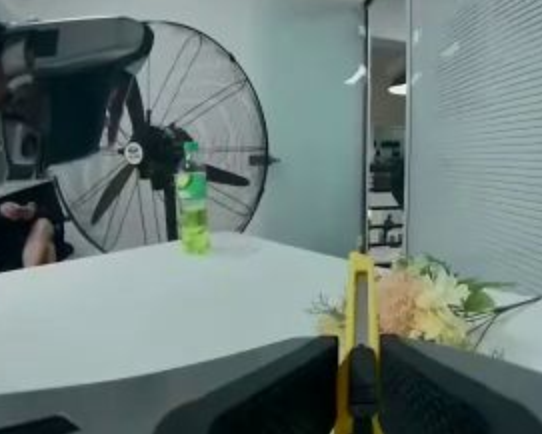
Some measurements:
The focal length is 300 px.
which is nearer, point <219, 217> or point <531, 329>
point <531, 329>
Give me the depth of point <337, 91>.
about 87.3 inches
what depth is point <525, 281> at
about 25.7 inches
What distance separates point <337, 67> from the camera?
about 85.9 inches
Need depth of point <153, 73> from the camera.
about 35.0 inches
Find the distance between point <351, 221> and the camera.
about 96.3 inches
